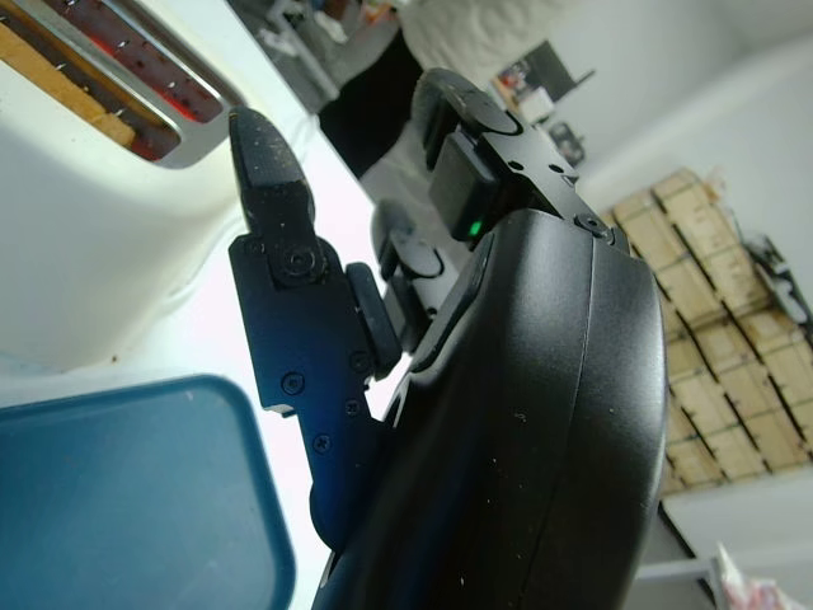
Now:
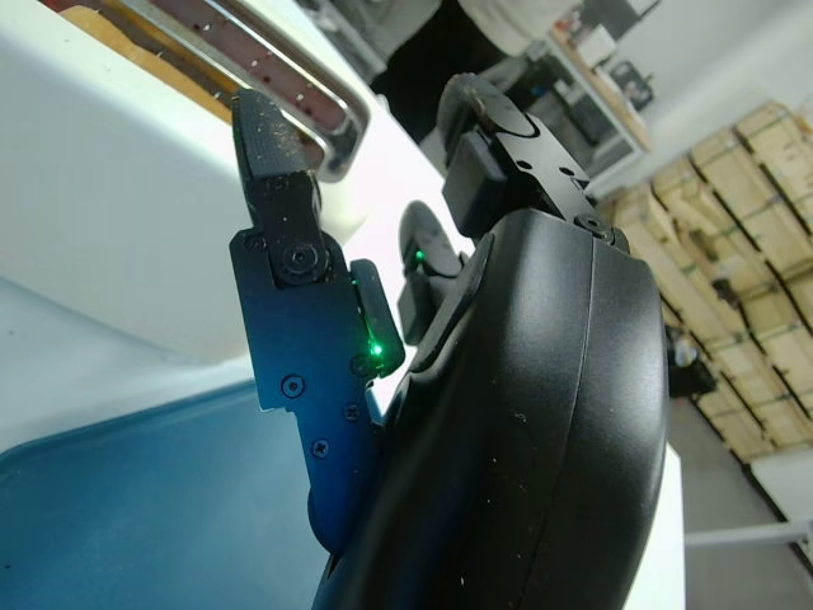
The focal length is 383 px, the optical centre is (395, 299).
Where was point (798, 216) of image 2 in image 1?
[704, 273]
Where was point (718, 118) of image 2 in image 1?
[638, 181]
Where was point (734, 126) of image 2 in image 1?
[652, 188]
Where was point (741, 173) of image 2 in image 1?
[656, 230]
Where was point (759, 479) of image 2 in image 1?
[669, 516]
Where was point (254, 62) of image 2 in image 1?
[122, 44]
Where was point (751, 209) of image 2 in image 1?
[664, 263]
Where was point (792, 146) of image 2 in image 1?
[701, 210]
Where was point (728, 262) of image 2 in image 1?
hidden
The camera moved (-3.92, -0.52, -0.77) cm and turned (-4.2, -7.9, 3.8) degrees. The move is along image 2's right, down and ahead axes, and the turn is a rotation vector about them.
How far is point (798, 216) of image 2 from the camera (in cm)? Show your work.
Same point in image 1: (704, 273)
Lens distortion: too large to triangulate
Estimated depth ≈ 240.6 cm
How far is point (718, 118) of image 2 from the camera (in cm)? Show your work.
Same point in image 1: (638, 181)
Lens distortion: small
Corrected for the turn = (638, 181) rotated by (4.2, 7.9, -3.8) degrees = (718, 115)
Parallax in y = 115 - 118 = -3 px, too small to triangulate
Estimated depth ≈ 267.5 cm
